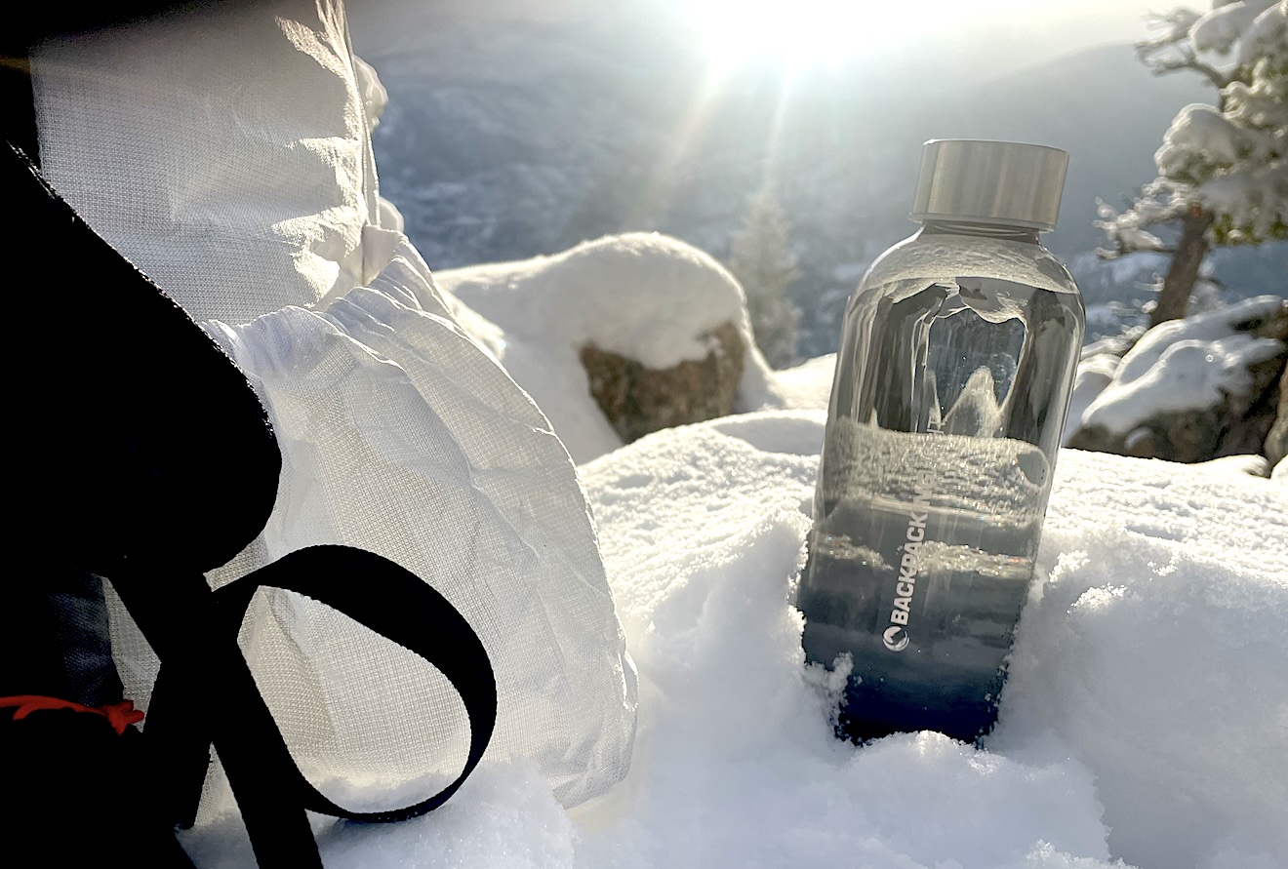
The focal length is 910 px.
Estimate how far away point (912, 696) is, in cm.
35.2
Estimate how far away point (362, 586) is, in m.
0.275
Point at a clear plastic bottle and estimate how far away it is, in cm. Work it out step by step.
Pixel: (942, 445)
Opposite edges: (885, 732), (998, 145)
Size in the image = sqrt((998 - 885)^2 + (732 - 145)^2) = 598 px
Physical size: about 22.6 cm
Distance = focal length * physical size / size in the image = 910 * 22.6 / 598 = 34.4 cm
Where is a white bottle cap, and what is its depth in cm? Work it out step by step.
Pixel: (989, 183)
Opposite edges: (917, 180), (1063, 184)
Size in the image = sqrt((1063 - 917)^2 + (184 - 180)^2) = 146 px
Physical size: about 5.3 cm
Distance = focal length * physical size / size in the image = 910 * 5.3 / 146 = 33.0 cm
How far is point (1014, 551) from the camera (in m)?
0.347
